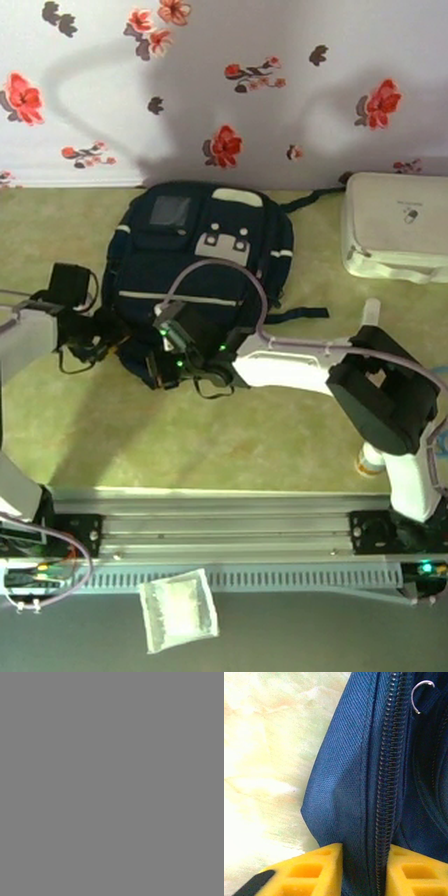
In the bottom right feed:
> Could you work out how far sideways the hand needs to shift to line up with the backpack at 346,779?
Left 6 millimetres.
